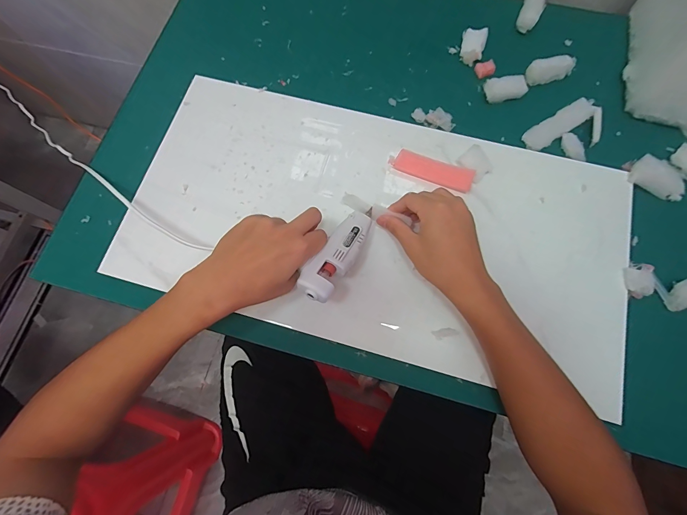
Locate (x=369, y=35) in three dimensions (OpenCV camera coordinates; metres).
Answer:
(0.040, -0.336, 0.494)

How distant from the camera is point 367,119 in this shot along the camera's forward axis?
17.68 inches

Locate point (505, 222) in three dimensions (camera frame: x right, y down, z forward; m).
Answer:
(0.197, -0.042, 0.397)

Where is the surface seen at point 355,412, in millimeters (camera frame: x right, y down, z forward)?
(25, 321, 675)

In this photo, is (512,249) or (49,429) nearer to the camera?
(49,429)

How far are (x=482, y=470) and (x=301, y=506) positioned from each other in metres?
0.29

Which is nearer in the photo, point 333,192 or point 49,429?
point 49,429

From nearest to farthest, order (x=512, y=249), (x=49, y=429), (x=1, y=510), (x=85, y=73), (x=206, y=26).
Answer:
(x=1, y=510) < (x=49, y=429) < (x=512, y=249) < (x=206, y=26) < (x=85, y=73)

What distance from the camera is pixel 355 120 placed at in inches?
17.63

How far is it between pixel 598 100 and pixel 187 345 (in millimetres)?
1222

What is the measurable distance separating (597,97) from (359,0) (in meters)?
0.38

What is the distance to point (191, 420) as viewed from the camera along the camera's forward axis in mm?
1007

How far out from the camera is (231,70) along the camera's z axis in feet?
1.58

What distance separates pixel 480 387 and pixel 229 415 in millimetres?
382

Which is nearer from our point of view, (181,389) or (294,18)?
(294,18)

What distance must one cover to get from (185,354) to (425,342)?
0.99 meters

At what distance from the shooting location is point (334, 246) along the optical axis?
346 millimetres

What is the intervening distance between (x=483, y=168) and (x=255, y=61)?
0.36 meters

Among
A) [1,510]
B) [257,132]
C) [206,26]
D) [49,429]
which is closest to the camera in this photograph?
[1,510]

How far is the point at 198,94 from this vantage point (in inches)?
18.09

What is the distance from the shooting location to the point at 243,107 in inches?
17.87

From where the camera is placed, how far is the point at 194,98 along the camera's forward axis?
0.46 meters

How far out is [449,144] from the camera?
0.43 m
